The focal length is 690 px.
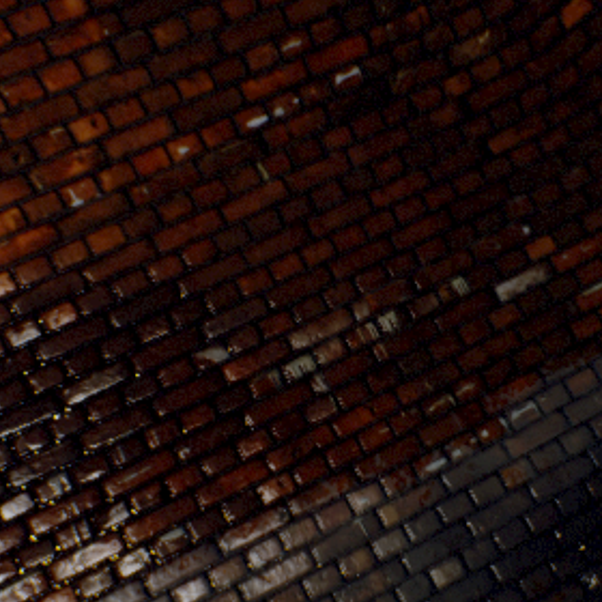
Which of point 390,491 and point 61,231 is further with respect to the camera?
point 61,231

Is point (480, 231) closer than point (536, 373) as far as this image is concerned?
No

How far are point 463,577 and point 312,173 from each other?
164 centimetres

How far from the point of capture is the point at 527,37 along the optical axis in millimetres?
2842

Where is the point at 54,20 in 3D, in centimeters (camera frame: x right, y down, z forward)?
(-82, -94, 258)

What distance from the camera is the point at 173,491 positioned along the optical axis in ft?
8.23

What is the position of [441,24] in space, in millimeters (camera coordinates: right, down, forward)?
(576, -1083, 2823)

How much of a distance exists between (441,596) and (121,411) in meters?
1.35

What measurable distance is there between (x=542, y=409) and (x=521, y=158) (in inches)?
41.2

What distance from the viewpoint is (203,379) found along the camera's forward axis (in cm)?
262

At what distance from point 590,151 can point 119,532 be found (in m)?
2.37

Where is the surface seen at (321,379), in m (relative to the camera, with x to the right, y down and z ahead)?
(0.09, 0.31, 2.62)

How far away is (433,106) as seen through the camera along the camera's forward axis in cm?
284

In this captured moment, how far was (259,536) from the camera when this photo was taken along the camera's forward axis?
8.02 ft

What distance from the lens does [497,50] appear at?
112 inches

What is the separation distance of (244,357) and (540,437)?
117 cm

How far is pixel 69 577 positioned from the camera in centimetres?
243

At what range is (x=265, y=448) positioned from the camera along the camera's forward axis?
254cm

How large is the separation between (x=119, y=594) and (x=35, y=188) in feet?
4.85

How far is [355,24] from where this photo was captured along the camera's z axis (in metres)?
2.78
